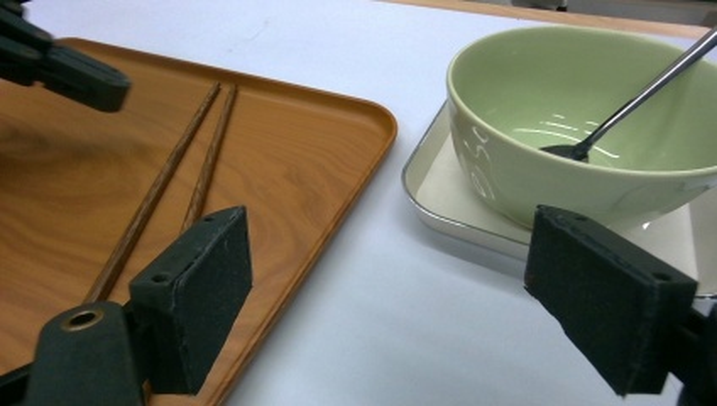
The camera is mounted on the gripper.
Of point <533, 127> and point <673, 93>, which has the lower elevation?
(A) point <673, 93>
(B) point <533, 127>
(B)
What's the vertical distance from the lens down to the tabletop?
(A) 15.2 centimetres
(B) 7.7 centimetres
(A)
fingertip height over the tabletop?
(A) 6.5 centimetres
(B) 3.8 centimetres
(A)
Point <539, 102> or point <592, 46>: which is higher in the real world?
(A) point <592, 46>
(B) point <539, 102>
(A)
